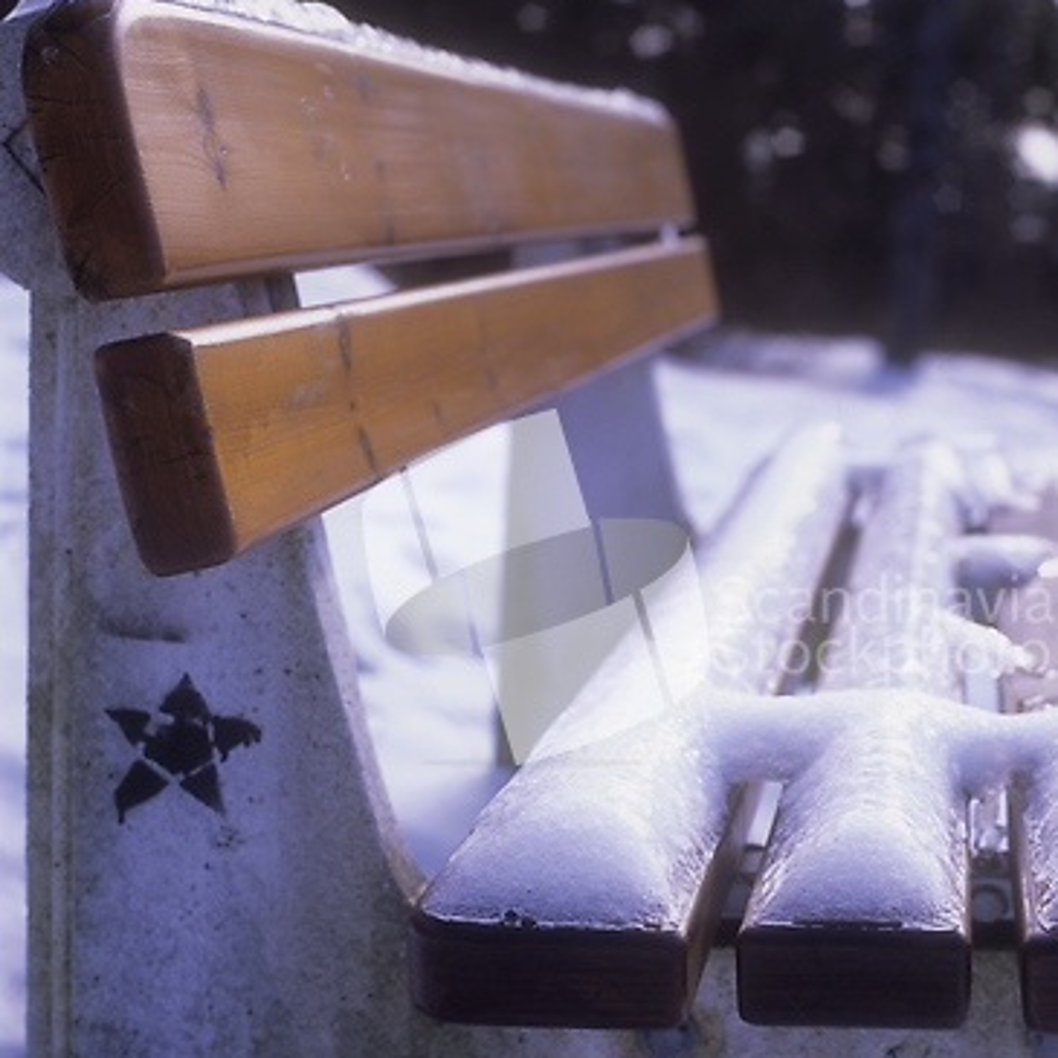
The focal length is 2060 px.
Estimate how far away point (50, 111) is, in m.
1.24
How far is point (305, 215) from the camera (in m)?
1.46
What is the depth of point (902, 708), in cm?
151.0
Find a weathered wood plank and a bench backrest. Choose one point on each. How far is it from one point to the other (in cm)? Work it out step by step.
Weathered wood plank: pixel (314, 149), depth ≈ 149.0 cm
Bench backrest: pixel (337, 192), depth ≈ 152.3 cm
Gap in the image plane ≈ 2.7 cm
Depth gap = 152.3 - 149.0 = 3.3 cm
Distance = √(gap in the image plane² + depth gap²) = √(2.7² + 3.3²) = 4.3 cm
